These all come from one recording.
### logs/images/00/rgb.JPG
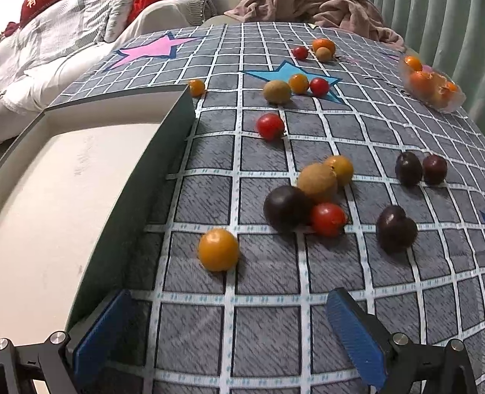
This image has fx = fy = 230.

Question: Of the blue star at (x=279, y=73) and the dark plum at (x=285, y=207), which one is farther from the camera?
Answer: The more distant is the blue star.

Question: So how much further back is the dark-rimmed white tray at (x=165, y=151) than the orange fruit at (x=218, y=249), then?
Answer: Roughly 42 mm.

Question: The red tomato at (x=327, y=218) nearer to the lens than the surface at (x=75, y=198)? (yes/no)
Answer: yes

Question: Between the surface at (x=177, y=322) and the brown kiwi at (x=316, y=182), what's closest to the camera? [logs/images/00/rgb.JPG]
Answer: The surface at (x=177, y=322) is closest.

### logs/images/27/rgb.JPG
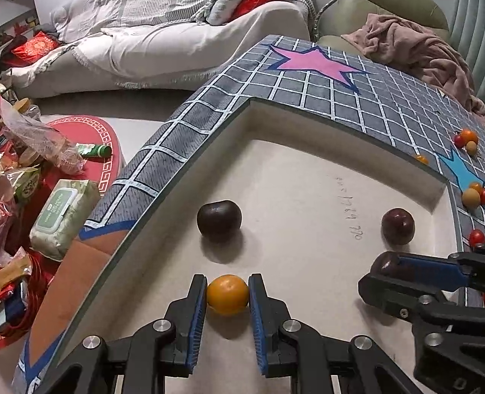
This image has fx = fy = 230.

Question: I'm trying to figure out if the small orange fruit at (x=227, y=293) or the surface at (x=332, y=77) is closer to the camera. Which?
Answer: The small orange fruit at (x=227, y=293), by the look of it.

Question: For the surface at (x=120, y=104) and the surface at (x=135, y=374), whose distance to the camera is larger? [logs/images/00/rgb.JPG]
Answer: My answer is the surface at (x=120, y=104).

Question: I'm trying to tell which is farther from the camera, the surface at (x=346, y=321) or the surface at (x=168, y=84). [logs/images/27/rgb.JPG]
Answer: The more distant is the surface at (x=168, y=84).

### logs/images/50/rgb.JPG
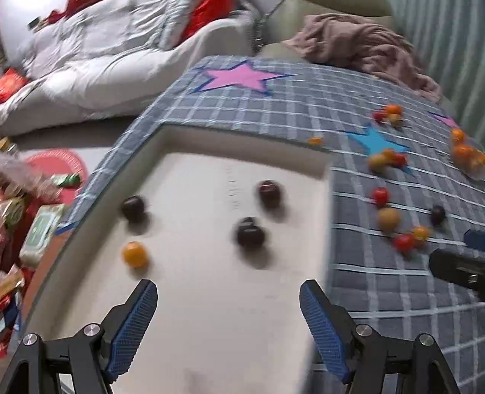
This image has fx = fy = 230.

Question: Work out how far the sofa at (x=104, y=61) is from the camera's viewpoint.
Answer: That's 1048 mm.

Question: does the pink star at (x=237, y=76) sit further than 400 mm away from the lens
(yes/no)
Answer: yes

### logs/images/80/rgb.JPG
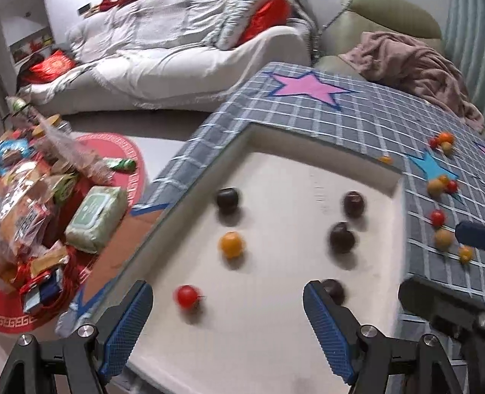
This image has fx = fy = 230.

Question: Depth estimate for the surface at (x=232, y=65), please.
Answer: Roughly 947 mm.

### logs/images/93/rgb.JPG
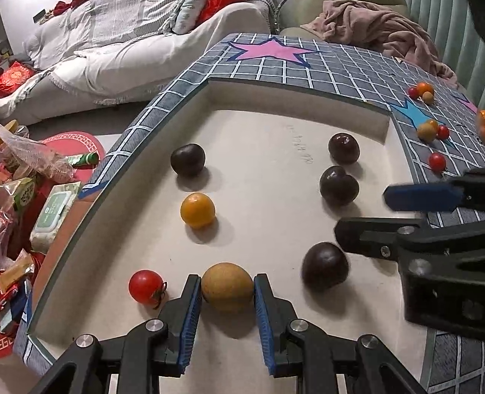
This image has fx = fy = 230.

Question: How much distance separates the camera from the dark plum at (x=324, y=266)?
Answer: It's about 115 mm away.

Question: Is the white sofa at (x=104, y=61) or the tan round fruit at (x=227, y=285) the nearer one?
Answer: It looks like the tan round fruit is nearer.

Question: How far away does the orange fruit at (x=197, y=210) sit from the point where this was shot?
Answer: I'd say 141 mm.

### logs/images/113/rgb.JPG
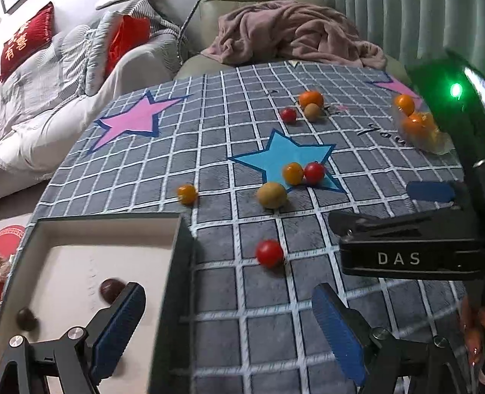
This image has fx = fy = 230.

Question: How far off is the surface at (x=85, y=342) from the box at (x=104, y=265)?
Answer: Around 155 mm.

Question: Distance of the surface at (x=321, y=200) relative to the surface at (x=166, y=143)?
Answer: Close to 229 mm.

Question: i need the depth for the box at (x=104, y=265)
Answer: Roughly 192 mm from the viewpoint.

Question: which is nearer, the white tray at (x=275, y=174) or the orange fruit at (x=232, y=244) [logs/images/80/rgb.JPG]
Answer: the orange fruit

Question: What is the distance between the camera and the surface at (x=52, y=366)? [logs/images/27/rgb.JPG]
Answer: The depth is 62 mm.

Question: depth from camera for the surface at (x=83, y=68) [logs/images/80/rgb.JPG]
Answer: It's roughly 1334 mm from the lens.

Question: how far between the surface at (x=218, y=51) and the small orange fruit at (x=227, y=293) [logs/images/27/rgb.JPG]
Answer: Approximately 993 mm.

